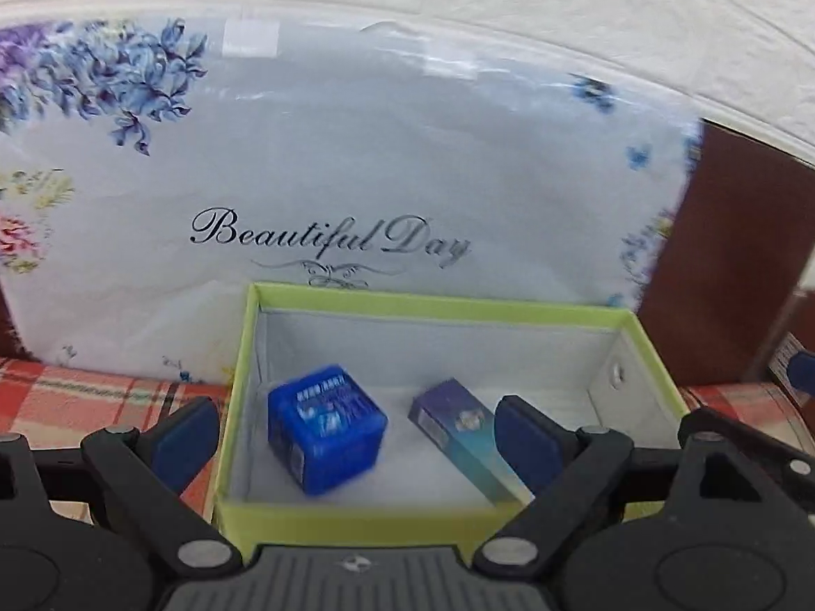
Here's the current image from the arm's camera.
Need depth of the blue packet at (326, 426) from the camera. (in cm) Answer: 28.6
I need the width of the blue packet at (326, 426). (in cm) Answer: 6.8
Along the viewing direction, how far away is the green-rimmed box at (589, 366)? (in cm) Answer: 37.7
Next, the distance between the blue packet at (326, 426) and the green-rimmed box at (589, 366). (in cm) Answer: 22.2
